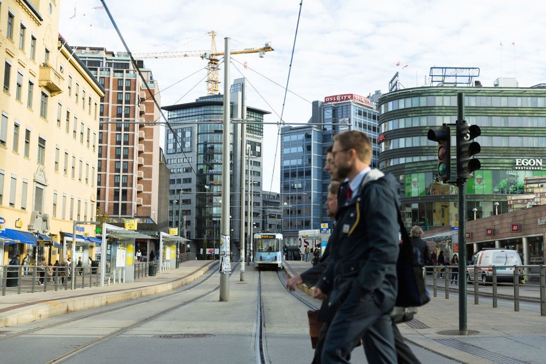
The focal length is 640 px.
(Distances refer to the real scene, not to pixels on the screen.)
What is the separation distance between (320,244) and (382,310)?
46135 mm

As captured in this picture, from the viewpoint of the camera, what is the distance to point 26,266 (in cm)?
2127

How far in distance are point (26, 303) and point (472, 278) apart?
20.0m

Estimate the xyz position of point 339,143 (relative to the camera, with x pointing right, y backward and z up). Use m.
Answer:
(0.42, -4.03, 0.24)

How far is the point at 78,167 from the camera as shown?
162 ft

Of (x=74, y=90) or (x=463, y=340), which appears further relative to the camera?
(x=74, y=90)

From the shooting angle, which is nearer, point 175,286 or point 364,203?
point 364,203

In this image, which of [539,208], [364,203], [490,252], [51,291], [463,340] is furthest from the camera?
[539,208]

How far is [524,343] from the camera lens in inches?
337

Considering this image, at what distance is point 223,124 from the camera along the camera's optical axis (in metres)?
20.6

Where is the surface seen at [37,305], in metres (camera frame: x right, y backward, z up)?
(-5.23, -14.23, -2.75)

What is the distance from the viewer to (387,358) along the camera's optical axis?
3.78m

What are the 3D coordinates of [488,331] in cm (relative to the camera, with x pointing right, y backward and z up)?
(338, -1004, -234)

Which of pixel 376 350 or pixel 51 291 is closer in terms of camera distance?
pixel 376 350

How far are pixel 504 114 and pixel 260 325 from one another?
60.2 m

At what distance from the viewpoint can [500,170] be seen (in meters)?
65.5

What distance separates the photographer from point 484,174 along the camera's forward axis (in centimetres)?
6556

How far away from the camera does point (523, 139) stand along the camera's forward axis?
66.4m

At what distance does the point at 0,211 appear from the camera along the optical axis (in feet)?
106

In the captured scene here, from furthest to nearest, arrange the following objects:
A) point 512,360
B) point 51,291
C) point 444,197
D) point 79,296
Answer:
point 444,197 → point 51,291 → point 79,296 → point 512,360

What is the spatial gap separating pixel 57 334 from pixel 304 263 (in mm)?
50226

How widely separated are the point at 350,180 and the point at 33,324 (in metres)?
10.2

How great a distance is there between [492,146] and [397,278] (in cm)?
6620
